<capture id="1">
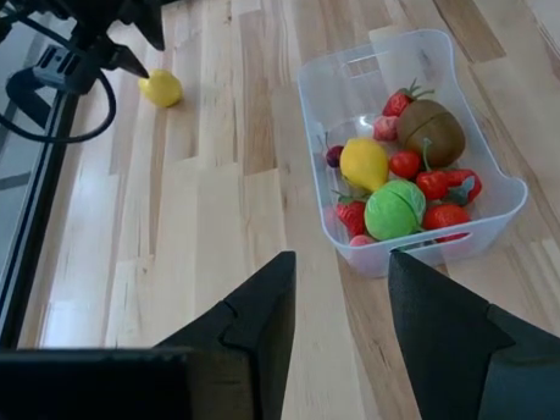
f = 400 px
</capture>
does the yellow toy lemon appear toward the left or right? Left
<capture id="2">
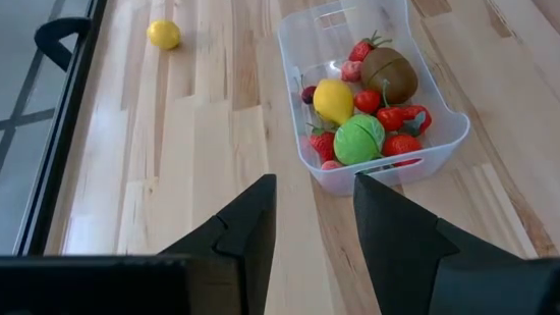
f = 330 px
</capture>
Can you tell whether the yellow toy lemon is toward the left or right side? Left
